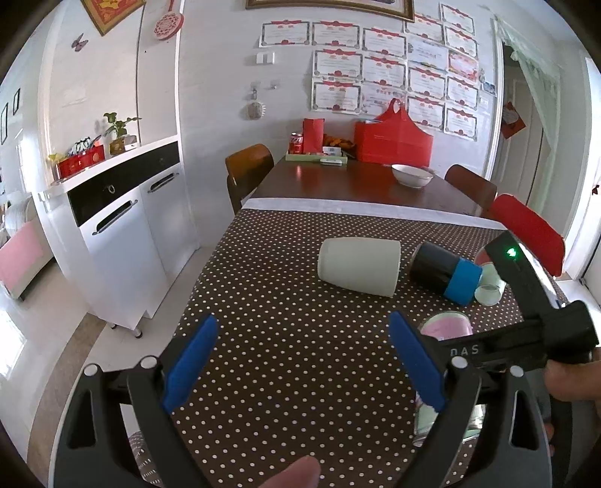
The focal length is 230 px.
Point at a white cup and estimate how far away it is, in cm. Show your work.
Position in the image: (364, 265)
Edge pixels: (318, 258), (398, 269)
Size in pixels = √((398 - 318)² + (269 - 258)²) = 81 px
True size ≈ 10.8 cm
Depth = focal length · true size / size in pixels = 230 · 10.8 / 81 = 30.7 cm
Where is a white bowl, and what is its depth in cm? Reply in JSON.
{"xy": [412, 176], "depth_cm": 76.6}
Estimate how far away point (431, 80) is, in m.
0.958
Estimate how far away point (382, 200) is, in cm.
64.8
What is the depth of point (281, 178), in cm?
80.4
